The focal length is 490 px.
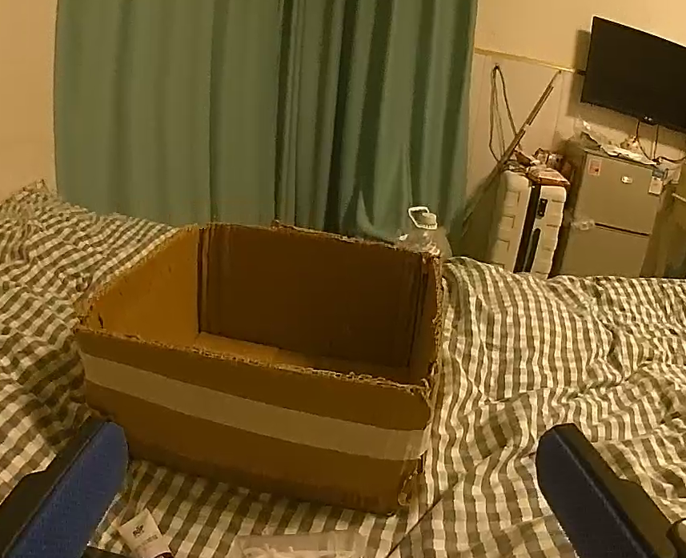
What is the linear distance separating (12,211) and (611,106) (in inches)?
94.22

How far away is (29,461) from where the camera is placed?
0.328 metres

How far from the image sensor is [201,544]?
1.100 ft

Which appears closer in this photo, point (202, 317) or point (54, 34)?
point (202, 317)

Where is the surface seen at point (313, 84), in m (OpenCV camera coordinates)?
(-0.149, -0.997, 2.398)

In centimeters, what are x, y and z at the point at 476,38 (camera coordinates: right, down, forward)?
(65.1, -115.9, 213.2)

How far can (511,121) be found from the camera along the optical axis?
2.226 m

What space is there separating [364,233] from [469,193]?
57.0 cm

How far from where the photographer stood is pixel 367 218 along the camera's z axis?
2401 millimetres

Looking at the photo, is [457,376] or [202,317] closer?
[457,376]

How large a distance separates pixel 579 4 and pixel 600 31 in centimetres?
18.4

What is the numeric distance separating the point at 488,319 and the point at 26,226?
0.668m

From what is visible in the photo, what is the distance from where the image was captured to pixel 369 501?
1.205 ft

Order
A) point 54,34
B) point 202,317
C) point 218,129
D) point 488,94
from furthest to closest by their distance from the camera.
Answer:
point 488,94 > point 218,129 > point 54,34 > point 202,317

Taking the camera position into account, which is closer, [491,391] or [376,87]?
[491,391]

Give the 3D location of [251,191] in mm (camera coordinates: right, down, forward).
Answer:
(-426, -408, 2264)

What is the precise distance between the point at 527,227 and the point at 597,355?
1.478 meters

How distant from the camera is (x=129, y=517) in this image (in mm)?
353

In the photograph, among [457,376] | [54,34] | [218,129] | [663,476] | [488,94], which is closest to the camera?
[663,476]

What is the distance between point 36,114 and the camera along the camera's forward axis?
2.824 ft

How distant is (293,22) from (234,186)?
939 mm

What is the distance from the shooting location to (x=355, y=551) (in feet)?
0.977

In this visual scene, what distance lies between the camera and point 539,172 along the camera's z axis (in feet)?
6.416
